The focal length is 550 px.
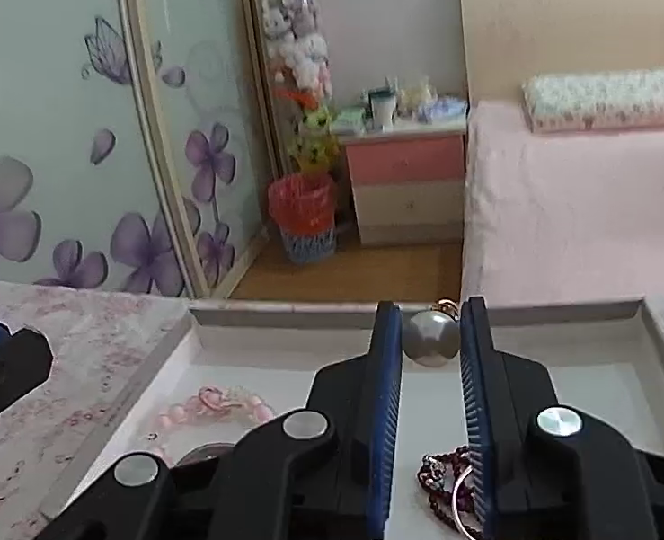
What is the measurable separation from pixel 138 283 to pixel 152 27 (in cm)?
76.1

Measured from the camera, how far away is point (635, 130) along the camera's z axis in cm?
151.2

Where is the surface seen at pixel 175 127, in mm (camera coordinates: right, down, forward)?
(-510, -435, 1685)

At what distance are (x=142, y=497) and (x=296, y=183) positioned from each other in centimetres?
211.8

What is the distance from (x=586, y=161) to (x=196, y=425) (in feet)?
4.457

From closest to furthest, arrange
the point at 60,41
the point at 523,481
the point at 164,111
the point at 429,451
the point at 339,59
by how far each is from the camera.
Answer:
the point at 523,481 < the point at 429,451 < the point at 60,41 < the point at 164,111 < the point at 339,59

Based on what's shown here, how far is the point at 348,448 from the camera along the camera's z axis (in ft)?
0.275

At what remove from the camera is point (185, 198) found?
175.9cm

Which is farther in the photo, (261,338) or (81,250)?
(81,250)

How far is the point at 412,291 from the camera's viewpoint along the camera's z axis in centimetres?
181.9

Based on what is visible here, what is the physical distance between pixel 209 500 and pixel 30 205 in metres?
1.278

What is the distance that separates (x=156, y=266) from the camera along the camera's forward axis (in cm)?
164.2

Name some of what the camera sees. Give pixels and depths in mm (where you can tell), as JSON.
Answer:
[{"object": "silver ball pendant", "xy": [429, 337], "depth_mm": 119}, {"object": "pink bead bracelet", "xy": [217, 407]}]

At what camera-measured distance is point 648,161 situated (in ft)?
4.324

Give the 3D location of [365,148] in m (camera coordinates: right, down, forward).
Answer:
(0.118, -0.438, 1.977)

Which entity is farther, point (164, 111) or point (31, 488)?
point (164, 111)

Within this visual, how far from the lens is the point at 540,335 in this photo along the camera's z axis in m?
0.342

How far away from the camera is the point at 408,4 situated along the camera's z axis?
6.572 feet
